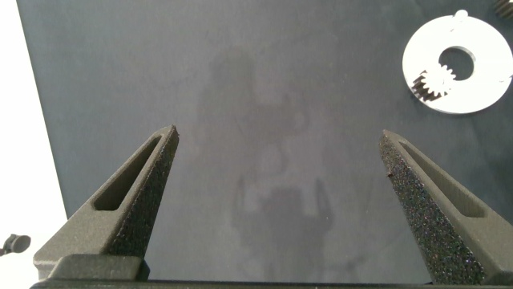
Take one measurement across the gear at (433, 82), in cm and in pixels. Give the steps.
Real span ≈ 3.8 cm
Opposite edges: (428, 69), (439, 97)
Span in pixels = sqrt((439 - 428)^2 + (97 - 69)^2) = 30 px
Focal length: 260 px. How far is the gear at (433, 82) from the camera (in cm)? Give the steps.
Depth = focal length * real span / span in pixels = 260 * 3.8 / 30 = 32.9 cm
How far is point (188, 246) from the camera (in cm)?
35.9
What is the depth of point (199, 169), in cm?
37.0
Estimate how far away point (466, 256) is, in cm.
7.0
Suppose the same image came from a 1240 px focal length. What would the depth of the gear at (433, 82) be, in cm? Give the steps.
Depth = focal length * real span / span in pixels = 1240 * 3.8 / 30 = 157.1 cm
